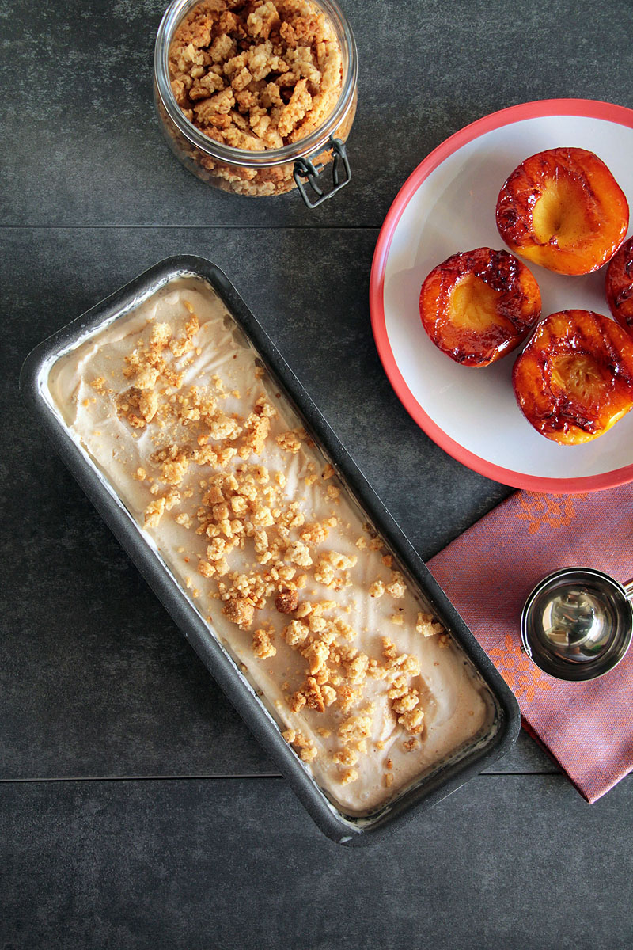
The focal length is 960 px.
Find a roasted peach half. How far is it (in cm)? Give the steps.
Location: (479, 305)
Endpoints: (426, 332), (533, 279)
Apparent size = sqrt((533 - 426)**2 + (332 - 279)**2) = 119 px
Actual size ~ 6.0 cm
Depth = focal length * actual size / apparent size = 960 * 6.0 / 119 = 48.4 cm
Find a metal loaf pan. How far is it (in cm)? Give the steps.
Location: (186, 607)
Endpoints: (91, 313), (437, 797)
Apparent size = sqrt((437 - 91)**2 + (797 - 313)**2) = 595 px
Actual size ~ 29.4 cm
Depth = focal length * actual size / apparent size = 960 * 29.4 / 595 = 47.4 cm
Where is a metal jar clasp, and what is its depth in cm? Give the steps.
Location: (314, 171)
Endpoints: (301, 195), (346, 149)
Apparent size = sqrt((346 - 301)**2 + (195 - 149)**2) = 64 px
Actual size ~ 3.2 cm
Depth = focal length * actual size / apparent size = 960 * 3.2 / 64 = 48.0 cm
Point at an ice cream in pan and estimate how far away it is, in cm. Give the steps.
Location: (269, 545)
Endpoints: (117, 320), (424, 773)
Apparent size = sqrt((424 - 117)**2 + (773 - 320)**2) = 547 px
Actual size ~ 27.6 cm
Depth = focal length * actual size / apparent size = 960 * 27.6 / 547 = 48.4 cm
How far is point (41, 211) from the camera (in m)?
0.533
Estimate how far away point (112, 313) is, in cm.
47.4
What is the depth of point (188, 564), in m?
0.487
